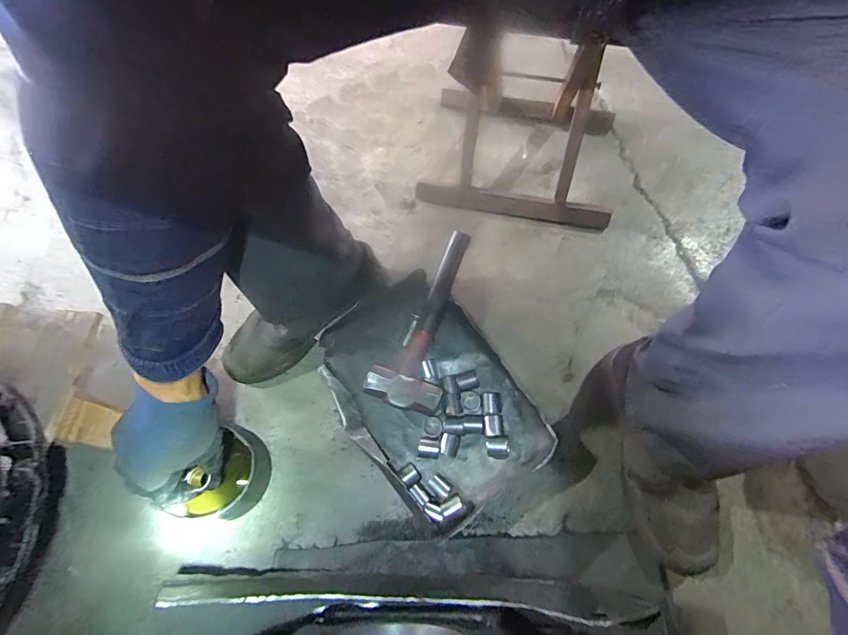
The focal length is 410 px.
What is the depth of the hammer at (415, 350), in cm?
58.3
